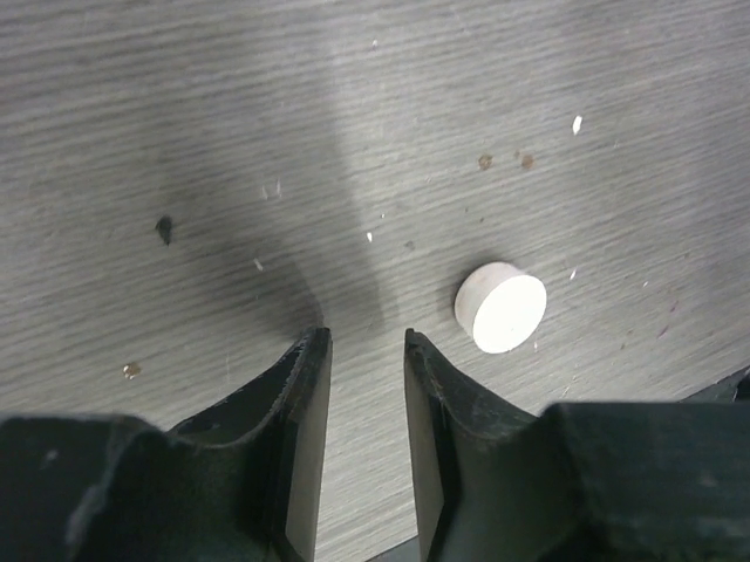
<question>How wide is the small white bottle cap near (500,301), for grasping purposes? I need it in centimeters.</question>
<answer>approx. 2.9 centimeters</answer>
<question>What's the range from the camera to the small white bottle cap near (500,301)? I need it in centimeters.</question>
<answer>approx. 15.9 centimeters</answer>
